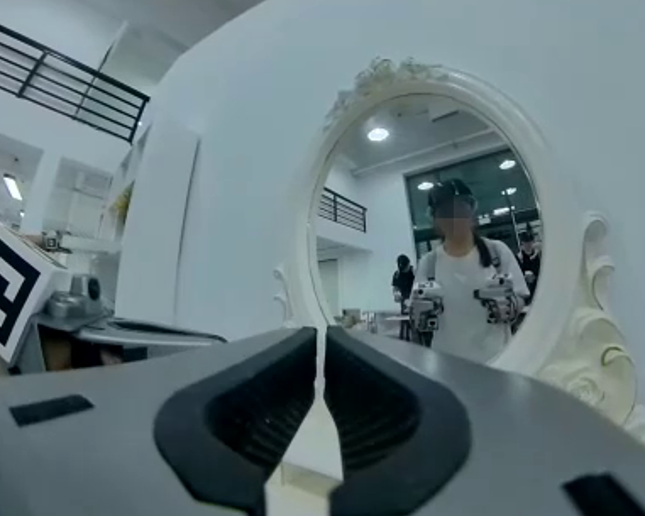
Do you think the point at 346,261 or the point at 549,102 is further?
the point at 346,261

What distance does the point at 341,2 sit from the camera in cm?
64.7

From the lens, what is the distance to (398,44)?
48.8 centimetres

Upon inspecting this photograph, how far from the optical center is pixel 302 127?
670 millimetres

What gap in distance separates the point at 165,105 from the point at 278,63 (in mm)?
1797

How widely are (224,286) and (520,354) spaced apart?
76.9 cm

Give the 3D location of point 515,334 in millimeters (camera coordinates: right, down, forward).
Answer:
(276, 123, 323)

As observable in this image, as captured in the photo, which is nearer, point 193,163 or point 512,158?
point 512,158

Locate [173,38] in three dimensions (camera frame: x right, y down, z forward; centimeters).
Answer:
(-276.4, -376.3, 311.2)

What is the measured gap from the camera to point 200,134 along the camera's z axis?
3.735 feet

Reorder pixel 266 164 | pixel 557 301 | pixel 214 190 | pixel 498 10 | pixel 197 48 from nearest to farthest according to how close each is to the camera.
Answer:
pixel 557 301, pixel 498 10, pixel 266 164, pixel 214 190, pixel 197 48

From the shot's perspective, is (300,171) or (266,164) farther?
(266,164)

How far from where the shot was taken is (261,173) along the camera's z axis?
757mm

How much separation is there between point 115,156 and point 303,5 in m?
3.03

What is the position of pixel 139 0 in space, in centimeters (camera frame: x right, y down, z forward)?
(-306.2, -389.7, 225.8)

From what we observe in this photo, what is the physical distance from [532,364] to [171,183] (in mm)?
1307

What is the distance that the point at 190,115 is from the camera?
1320mm

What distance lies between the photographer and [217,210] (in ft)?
2.93

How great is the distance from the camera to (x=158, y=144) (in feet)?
3.20

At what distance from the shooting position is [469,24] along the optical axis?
1.230 ft

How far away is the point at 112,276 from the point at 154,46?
4.68 metres

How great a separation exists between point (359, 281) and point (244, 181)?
1.737ft

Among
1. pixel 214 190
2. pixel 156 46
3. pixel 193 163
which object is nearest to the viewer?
pixel 214 190
